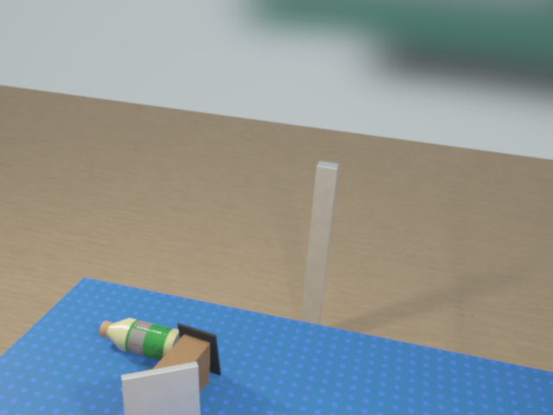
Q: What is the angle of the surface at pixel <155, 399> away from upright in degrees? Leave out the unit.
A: 13
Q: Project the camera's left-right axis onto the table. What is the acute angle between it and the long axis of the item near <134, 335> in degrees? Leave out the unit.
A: 16
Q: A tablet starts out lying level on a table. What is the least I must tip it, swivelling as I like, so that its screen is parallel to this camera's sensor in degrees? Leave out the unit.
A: 65
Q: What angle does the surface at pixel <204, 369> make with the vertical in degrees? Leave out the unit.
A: 0
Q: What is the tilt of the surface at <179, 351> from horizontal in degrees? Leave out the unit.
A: 0
